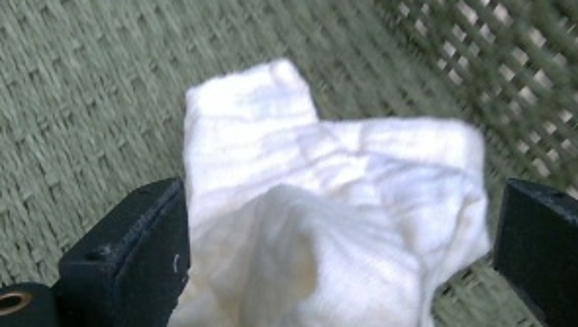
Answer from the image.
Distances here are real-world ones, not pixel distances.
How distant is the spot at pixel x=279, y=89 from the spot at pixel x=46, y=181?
10.5 cm.

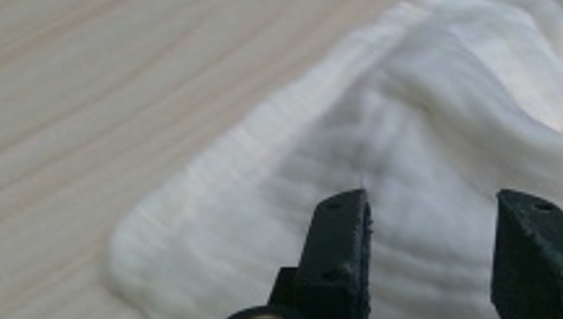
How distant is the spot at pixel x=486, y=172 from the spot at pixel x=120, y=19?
15.8 cm.

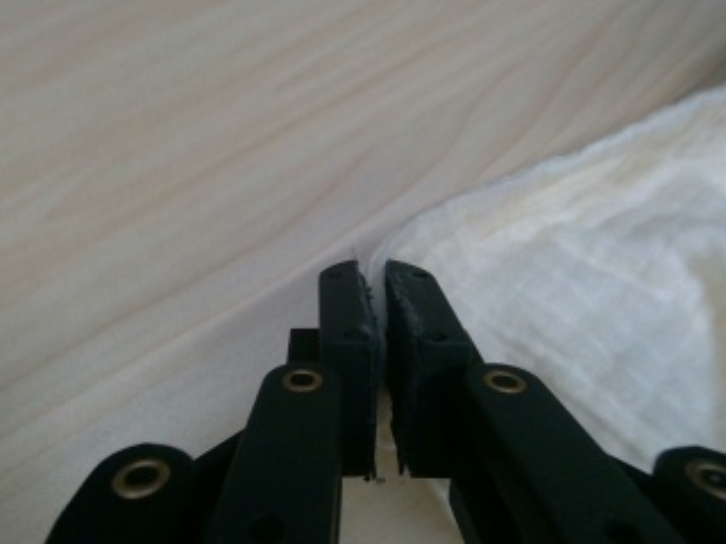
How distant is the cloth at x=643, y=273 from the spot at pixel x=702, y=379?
3.6 cm.

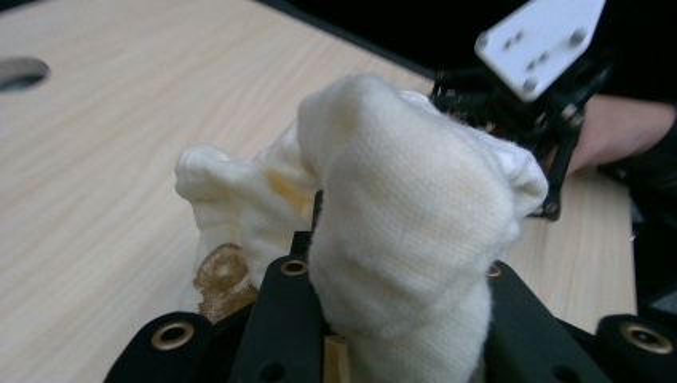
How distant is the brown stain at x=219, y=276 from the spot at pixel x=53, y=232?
13.6 cm.

